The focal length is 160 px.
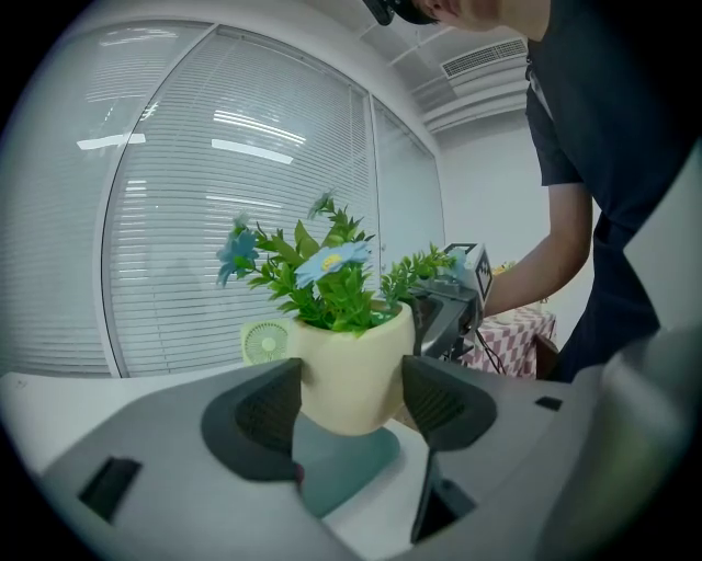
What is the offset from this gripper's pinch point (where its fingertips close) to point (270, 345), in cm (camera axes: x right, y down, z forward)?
(-19.4, 9.4, 23.6)

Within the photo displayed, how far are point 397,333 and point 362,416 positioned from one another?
53 mm

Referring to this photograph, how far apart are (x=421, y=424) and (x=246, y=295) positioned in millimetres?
469

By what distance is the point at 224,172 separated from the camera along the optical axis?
32.6 centimetres

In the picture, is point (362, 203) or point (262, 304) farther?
point (362, 203)

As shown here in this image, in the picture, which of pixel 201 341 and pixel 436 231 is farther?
pixel 436 231

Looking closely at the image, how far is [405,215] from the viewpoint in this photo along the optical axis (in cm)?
81.6

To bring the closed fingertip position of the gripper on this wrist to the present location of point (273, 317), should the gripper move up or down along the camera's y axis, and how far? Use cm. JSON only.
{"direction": "down", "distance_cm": 4.9}

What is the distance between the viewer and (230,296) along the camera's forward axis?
38.0 cm

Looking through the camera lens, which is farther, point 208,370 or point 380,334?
point 208,370

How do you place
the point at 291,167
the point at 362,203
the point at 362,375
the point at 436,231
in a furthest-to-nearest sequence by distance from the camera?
the point at 436,231 → the point at 362,203 → the point at 291,167 → the point at 362,375

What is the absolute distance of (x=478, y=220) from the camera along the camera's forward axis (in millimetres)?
1024

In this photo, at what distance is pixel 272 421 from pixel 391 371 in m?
0.062

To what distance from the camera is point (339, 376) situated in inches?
2.95

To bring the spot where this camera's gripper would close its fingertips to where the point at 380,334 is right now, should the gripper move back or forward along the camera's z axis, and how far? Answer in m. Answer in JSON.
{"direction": "back", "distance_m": 0.034}

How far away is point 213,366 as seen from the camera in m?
0.351

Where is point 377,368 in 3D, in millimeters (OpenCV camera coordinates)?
(14, 44, 77)

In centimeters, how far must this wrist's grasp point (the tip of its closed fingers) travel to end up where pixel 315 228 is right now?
47.7

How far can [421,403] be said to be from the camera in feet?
0.216

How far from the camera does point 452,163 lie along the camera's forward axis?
109.7 centimetres

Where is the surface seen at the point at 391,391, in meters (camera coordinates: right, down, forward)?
(0.023, 0.063, 0.083)

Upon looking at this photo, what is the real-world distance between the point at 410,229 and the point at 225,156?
0.856 meters

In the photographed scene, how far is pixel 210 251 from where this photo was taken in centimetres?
33.6

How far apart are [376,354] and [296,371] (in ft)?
0.139

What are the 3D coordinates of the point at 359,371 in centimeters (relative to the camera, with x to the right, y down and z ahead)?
(0.4, 4.4, 7.5)

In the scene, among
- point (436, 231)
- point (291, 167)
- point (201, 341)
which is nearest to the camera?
point (201, 341)

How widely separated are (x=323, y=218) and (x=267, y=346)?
1.370 ft
